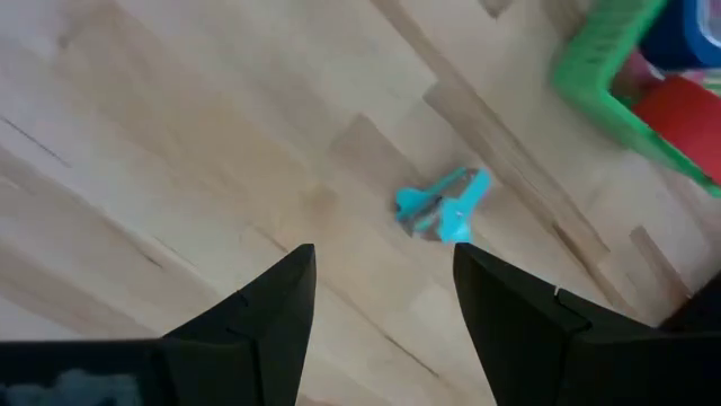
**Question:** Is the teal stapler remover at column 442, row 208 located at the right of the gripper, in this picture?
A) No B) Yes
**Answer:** B

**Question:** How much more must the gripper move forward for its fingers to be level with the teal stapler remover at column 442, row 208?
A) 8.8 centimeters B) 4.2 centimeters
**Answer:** A

